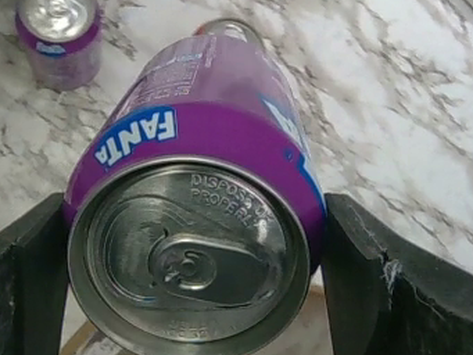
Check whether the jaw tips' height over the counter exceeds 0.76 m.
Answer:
no
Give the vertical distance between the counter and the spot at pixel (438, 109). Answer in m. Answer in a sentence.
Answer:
It's 0.000 m up.
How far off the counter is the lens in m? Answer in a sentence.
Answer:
The camera is at 0.506 m.
